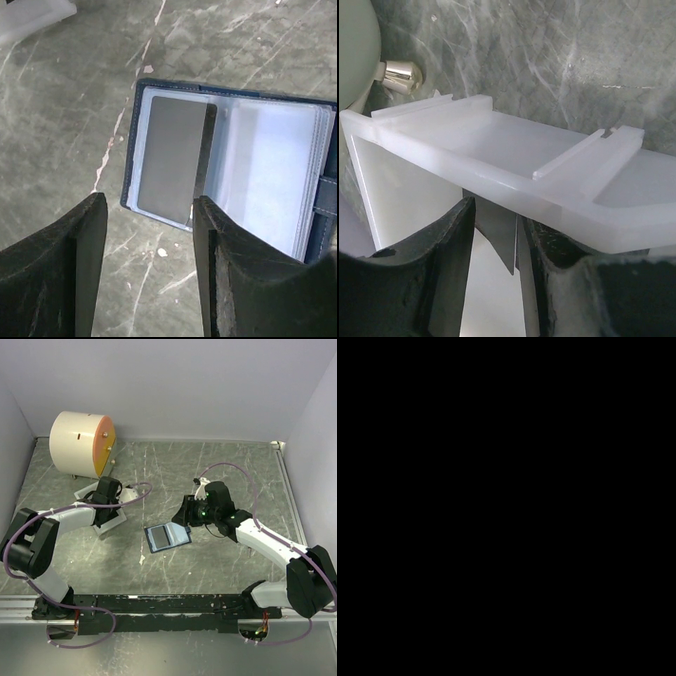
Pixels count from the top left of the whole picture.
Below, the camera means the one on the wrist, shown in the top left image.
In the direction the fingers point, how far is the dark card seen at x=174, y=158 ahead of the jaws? 8 centimeters
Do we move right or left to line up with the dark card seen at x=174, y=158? Right
